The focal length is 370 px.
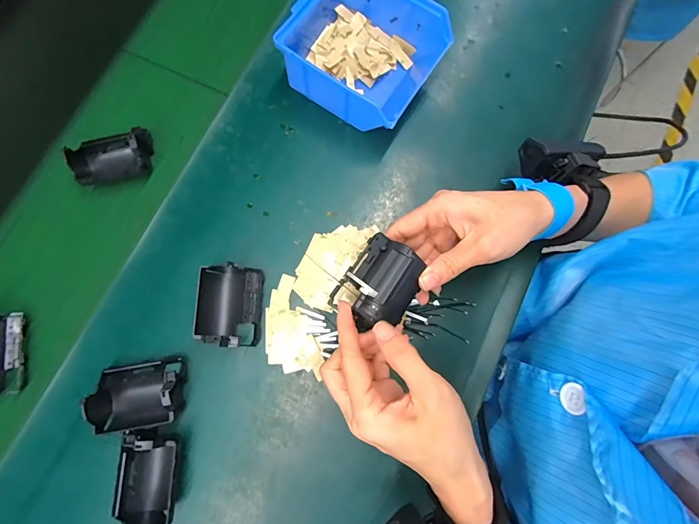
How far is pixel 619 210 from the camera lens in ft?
1.141

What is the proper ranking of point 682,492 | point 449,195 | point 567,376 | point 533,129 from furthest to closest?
point 533,129 > point 449,195 > point 567,376 > point 682,492

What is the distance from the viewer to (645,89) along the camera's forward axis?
128.2 cm

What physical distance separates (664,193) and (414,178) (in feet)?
0.737

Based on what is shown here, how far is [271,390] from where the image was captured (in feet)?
1.106

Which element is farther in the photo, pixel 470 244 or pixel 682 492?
pixel 470 244

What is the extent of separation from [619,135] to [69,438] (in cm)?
158.6

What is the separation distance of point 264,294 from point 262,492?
0.571ft

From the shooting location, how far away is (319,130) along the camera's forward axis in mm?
391

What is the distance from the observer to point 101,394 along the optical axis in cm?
31.6

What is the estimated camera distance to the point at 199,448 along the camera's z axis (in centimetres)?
32.6

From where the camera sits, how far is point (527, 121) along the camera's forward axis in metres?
0.401

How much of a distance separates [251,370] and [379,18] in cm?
38.1

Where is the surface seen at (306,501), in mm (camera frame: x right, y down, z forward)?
(-38, 209, 323)

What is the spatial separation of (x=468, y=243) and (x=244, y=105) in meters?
0.276

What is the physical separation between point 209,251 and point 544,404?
31.1 cm

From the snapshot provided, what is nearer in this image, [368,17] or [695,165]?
[695,165]

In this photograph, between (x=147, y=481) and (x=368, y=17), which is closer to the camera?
(x=147, y=481)

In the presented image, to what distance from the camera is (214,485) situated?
32.3cm

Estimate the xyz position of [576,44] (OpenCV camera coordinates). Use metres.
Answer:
(0.260, -0.249, 0.431)

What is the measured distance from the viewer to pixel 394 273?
280 millimetres

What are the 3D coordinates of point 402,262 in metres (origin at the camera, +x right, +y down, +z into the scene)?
(0.040, 0.001, 0.283)

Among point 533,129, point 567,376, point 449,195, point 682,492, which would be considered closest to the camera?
point 682,492
